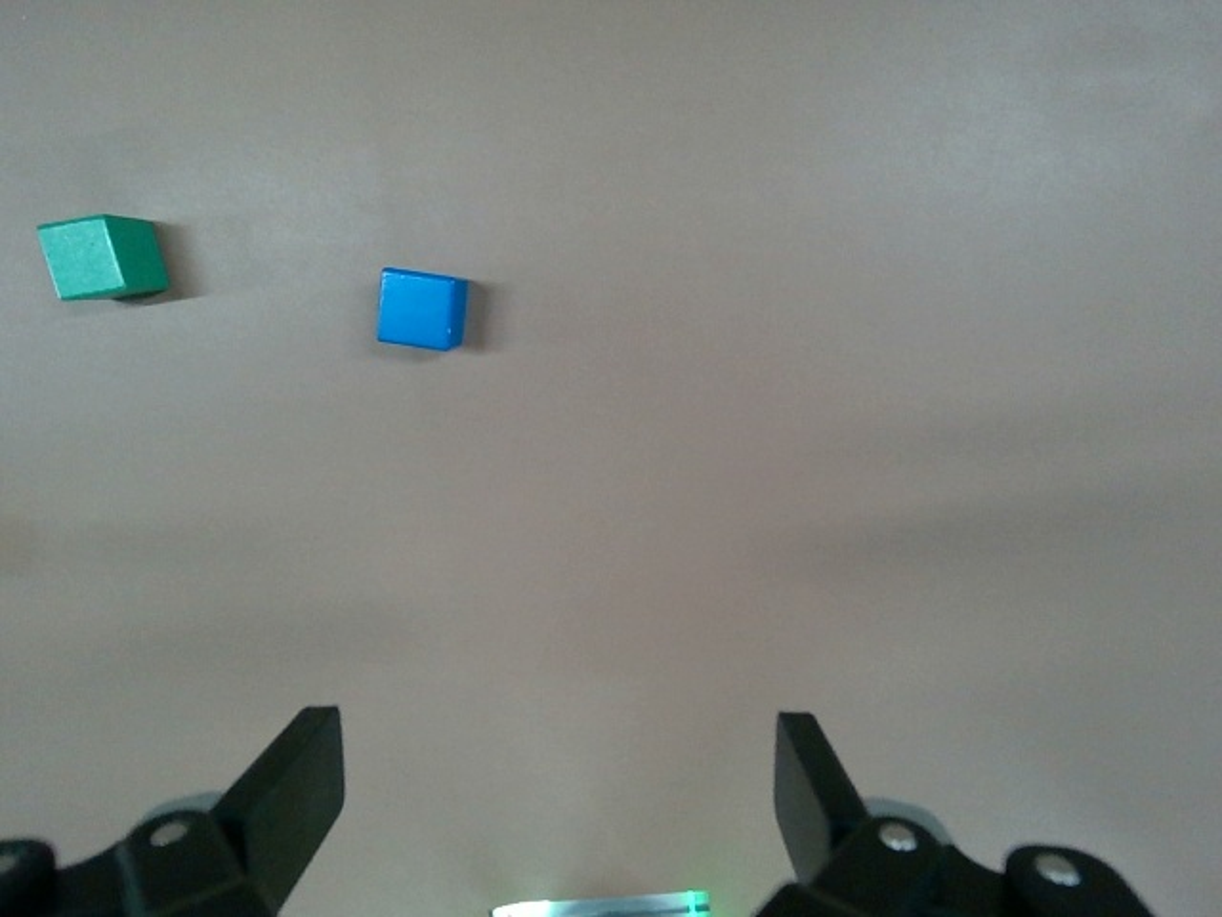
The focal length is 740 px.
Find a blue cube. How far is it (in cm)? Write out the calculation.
Location: (422, 310)
Endpoints: (378, 304), (467, 317)
Size in pixels = sqrt((467 - 378)^2 + (317 - 304)^2) = 90 px
Real size: about 6.0 cm
Depth = focal length * real size / size in pixels = 740 * 6.0 / 90 = 49.3 cm
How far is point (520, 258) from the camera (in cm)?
53.1
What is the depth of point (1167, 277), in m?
0.525
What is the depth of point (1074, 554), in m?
0.573
